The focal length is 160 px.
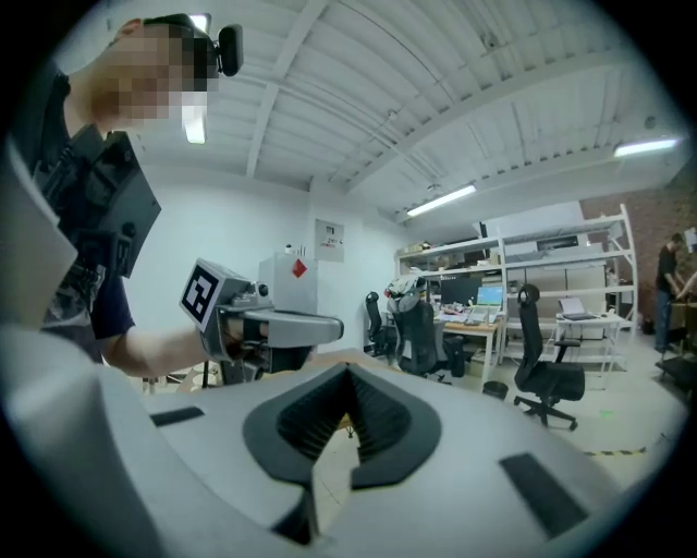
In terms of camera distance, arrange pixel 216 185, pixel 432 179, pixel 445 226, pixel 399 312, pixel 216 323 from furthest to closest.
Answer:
pixel 445 226 > pixel 432 179 > pixel 216 185 > pixel 399 312 > pixel 216 323

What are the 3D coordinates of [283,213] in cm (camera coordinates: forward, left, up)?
(215.1, 90.0, 90.6)

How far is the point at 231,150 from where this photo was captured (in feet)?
5.031

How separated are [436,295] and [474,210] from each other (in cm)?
195.0

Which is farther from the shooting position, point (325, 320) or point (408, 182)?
point (408, 182)

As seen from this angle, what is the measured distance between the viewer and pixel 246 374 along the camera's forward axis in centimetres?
15.9

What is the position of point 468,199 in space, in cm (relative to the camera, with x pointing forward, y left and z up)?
(262.9, -238.9, 152.0)

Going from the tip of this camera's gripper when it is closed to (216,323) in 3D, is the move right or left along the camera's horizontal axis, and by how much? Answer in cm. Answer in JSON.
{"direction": "left", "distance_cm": 13.7}

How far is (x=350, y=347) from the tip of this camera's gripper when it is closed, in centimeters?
254.8

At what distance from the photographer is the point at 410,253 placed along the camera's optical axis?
311.2 centimetres

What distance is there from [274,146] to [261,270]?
1.577 meters

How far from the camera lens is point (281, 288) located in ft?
5.003

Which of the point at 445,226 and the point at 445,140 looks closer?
the point at 445,140

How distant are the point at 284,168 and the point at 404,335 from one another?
2680 mm

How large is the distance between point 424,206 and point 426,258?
133.8 cm

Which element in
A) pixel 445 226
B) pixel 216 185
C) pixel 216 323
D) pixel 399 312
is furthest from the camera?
pixel 445 226

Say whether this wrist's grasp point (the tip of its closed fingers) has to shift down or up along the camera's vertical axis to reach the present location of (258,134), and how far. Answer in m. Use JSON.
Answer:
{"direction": "up", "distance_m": 1.531}

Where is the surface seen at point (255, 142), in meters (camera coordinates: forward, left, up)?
(1.346, 1.000, 1.467)

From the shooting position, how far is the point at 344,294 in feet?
7.948

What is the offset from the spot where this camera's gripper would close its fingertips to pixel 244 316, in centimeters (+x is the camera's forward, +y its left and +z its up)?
(5.0, 10.3, 1.1)

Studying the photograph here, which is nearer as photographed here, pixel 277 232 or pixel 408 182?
pixel 277 232

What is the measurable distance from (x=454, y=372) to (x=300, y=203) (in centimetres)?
282.5

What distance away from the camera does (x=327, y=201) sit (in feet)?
7.783

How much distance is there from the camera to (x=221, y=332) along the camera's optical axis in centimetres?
14.7

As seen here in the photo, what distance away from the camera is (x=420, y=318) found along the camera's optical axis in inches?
51.64

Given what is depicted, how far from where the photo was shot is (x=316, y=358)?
94.9cm

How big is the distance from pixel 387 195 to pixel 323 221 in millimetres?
1449
